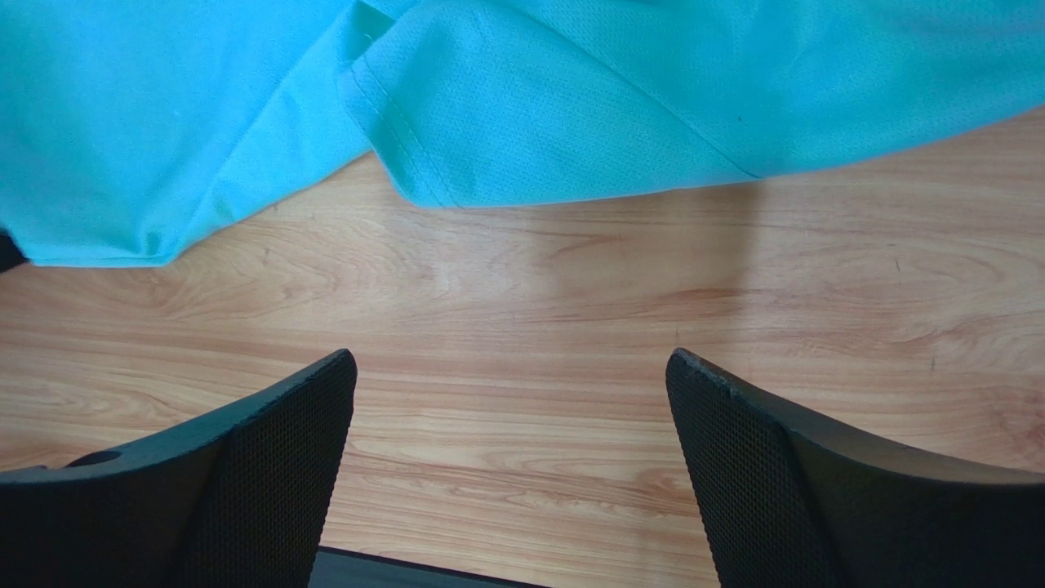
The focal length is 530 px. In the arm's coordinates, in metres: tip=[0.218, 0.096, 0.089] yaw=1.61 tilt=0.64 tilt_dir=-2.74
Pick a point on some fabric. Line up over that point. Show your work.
Fabric: pixel (186, 107)
Where the gripper would land: (563, 281)
Gap right in the image ≈ -0.178 m
Gap up in the image ≈ 0.074 m
Image right, in the arm's axes = (cos(yaw), sin(yaw)) = (cos(1.61), sin(1.61)) = (-0.039, 0.999)
Image up, in the arm's axes = (-sin(yaw), cos(yaw)) = (-0.999, -0.039)
Move = gap right * image right + gap up * image up = -0.178 * (-0.039, 0.999) + 0.074 * (-0.999, -0.039) = (-0.067, -0.181) m
Target = tip + move = (0.218, 0.096) + (-0.067, -0.181) = (0.151, -0.085) m
Length of the move = sqrt((-0.067)^2 + (-0.181)^2) = 0.193 m
Lined up before the move (within 0.02 m)? 0.193 >= 0.02, so no
